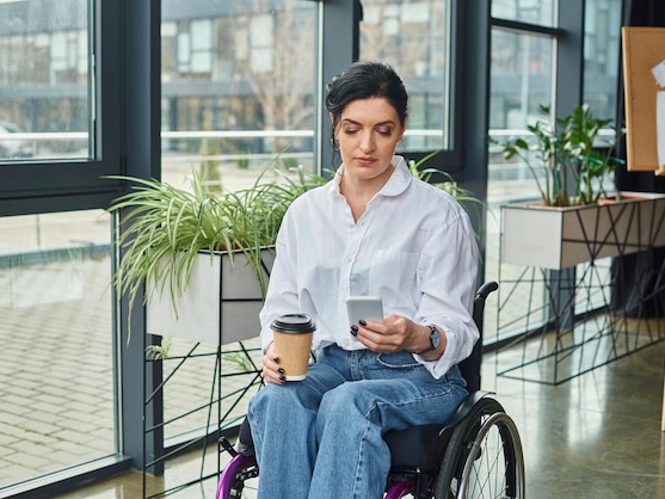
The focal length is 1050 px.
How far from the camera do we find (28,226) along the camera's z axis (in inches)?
117

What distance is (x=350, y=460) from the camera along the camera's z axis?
2025 millimetres

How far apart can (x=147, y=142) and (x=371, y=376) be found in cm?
118

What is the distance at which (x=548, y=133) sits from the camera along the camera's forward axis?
4.79 metres

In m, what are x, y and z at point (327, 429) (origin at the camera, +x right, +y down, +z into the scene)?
(-0.01, 0.35, 2.06)

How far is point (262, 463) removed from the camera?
6.84 feet

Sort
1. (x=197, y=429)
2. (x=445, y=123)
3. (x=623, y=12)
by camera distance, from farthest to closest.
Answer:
(x=623, y=12) → (x=445, y=123) → (x=197, y=429)

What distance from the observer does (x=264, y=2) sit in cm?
367

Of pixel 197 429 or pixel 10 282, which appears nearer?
pixel 10 282

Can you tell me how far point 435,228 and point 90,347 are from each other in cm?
138

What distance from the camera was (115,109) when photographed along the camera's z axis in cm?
310

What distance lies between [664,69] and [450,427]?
7.57ft

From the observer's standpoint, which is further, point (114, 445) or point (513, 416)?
point (513, 416)

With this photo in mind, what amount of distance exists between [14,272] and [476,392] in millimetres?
1412

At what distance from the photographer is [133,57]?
3.09 metres

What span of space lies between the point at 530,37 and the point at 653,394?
79.8 inches

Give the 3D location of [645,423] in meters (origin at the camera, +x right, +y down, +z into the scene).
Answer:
(1.17, 0.65, 3.93)

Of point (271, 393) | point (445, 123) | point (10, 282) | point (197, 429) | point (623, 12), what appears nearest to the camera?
point (271, 393)

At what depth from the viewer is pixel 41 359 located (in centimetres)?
307

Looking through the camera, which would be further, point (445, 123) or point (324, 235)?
point (445, 123)

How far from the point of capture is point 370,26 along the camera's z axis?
4.23 metres

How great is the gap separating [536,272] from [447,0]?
5.54 ft

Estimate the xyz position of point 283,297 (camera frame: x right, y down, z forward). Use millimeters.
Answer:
(-109, 108, 2352)
